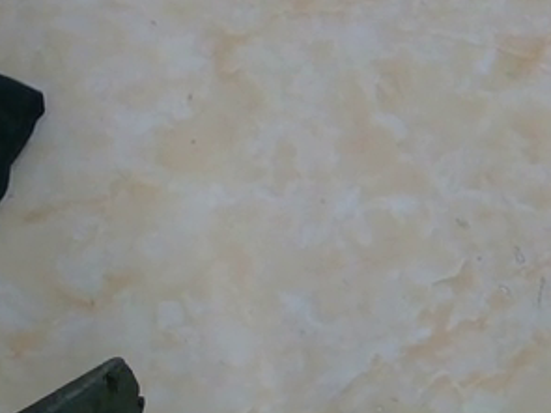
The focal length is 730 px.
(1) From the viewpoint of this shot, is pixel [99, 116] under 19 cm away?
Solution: no
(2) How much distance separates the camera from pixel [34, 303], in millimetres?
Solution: 381 mm
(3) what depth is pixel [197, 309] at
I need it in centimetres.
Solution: 38.5 cm
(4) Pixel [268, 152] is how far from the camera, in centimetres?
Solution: 43.6 cm
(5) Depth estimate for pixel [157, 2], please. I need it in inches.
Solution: 19.2 in
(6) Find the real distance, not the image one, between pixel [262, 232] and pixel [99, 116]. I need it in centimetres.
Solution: 11.8 cm
